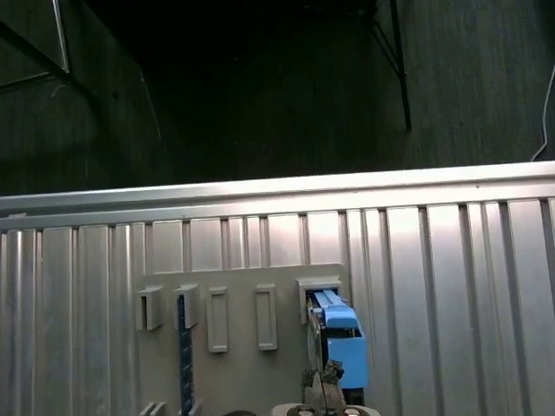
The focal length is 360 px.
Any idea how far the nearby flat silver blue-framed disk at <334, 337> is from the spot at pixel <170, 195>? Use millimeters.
approx 226 millimeters
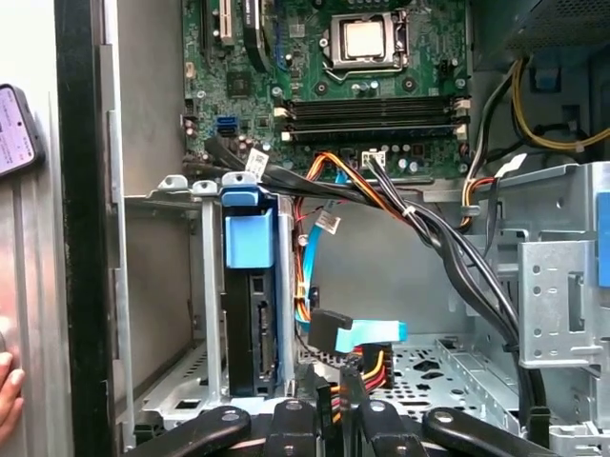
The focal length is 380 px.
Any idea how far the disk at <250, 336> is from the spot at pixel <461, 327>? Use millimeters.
approx 228 millimeters
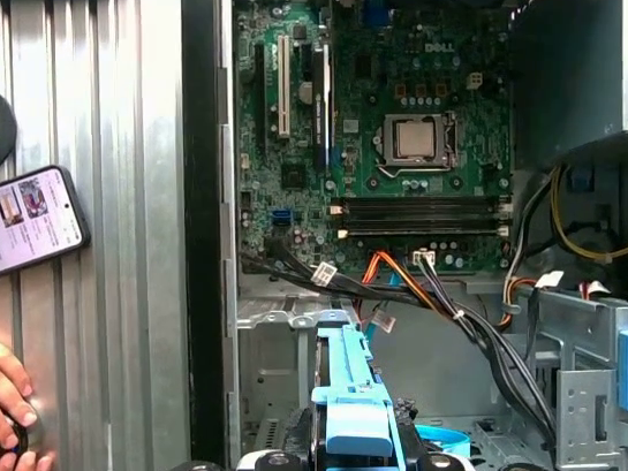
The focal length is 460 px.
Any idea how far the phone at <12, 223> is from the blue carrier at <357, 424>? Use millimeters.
approx 414 millimeters
